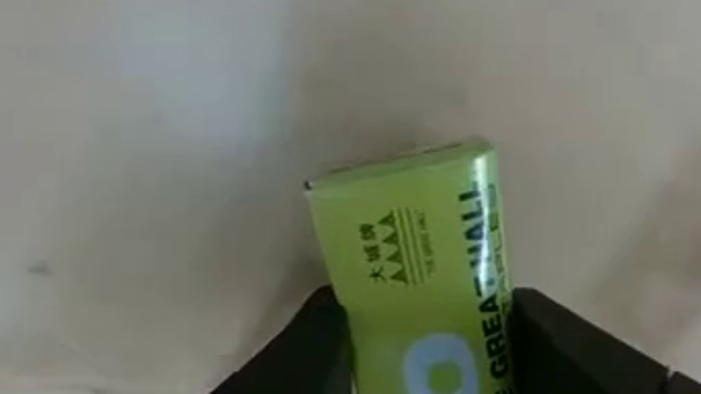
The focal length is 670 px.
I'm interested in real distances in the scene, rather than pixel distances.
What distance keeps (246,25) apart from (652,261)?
81 millimetres

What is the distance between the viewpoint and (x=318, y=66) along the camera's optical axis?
110 mm

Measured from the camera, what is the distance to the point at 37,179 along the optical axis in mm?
112

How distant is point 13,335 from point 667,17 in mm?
123

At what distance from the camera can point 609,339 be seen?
3.32 inches

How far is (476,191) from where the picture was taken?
0.301 ft

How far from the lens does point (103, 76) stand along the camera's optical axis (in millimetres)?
109

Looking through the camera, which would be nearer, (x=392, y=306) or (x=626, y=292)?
(x=392, y=306)

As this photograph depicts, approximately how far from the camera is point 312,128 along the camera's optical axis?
4.39 inches

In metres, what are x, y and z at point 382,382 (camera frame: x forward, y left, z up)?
(0.098, -0.005, -0.027)

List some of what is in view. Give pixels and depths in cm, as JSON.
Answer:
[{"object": "staple box", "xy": [431, 356], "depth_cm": 9.7}]

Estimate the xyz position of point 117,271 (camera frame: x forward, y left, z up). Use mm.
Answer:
(114, 39, -13)

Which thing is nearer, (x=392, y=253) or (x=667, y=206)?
(x=392, y=253)

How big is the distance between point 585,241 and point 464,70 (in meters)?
0.04

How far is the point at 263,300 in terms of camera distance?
0.12 m

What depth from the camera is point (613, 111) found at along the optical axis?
112 millimetres

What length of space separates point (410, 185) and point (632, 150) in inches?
1.80
